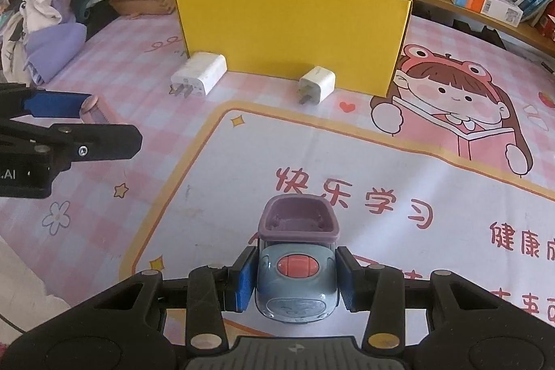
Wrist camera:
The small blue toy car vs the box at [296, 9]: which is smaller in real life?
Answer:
the small blue toy car
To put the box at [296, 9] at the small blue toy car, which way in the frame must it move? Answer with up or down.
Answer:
down
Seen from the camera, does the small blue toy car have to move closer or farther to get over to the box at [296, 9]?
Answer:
farther
